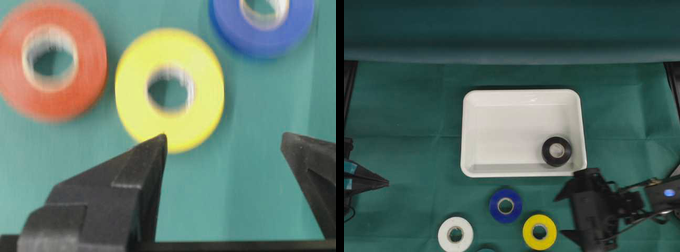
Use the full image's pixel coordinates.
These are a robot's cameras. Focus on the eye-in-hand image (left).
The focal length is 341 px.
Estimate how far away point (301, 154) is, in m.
0.14
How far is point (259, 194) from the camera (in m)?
0.25
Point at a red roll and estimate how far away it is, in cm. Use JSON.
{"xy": [87, 73], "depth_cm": 23.0}
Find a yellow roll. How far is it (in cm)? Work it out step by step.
Pixel: (207, 91)
Edges: (115, 91), (224, 91)
Span in the image = 224 - 115 = 109 px
True span ≈ 7.5 cm
Distance from the camera = focal length · true span / span in the image = 341 · 7.5 / 109 = 23.5 cm
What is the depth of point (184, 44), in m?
0.24
